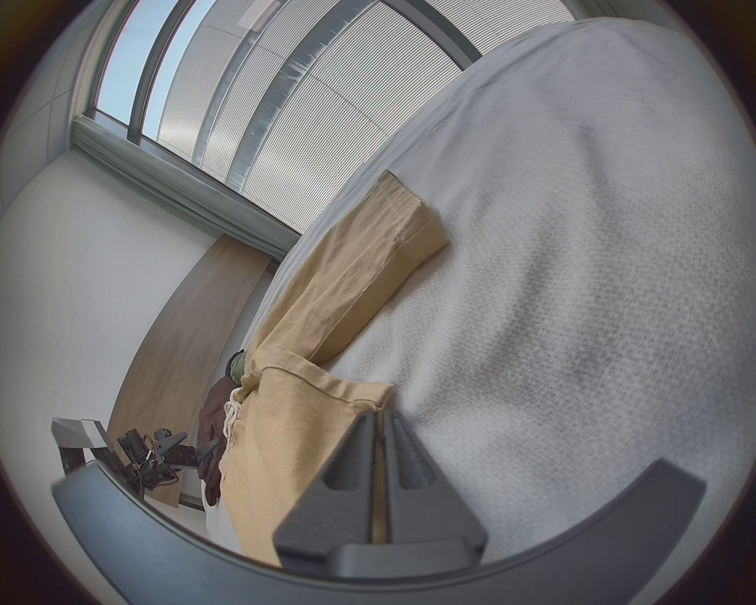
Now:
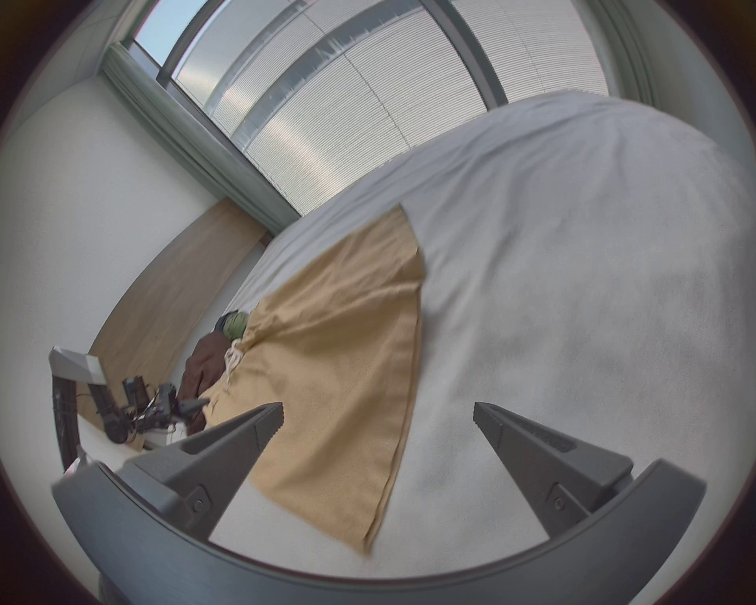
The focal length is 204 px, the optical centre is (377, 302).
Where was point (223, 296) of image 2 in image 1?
[238, 334]
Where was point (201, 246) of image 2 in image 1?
[207, 288]
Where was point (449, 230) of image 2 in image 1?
[467, 163]
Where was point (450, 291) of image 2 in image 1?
[520, 254]
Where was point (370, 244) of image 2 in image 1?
[357, 231]
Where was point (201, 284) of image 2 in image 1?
[213, 327]
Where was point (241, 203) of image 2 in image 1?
[239, 237]
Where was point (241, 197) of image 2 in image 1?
[237, 231]
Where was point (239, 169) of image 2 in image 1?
[229, 203]
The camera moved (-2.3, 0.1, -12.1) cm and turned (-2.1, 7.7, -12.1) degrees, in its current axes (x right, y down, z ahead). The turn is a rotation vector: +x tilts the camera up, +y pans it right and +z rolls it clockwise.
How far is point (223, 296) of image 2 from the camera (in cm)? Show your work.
Match in image 1: (238, 334)
Lens distortion: too large to triangulate
Depth ≈ 100.4 cm
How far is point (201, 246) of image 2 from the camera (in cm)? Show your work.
Match in image 1: (207, 288)
Lens distortion: too large to triangulate
Depth ≈ 92.4 cm
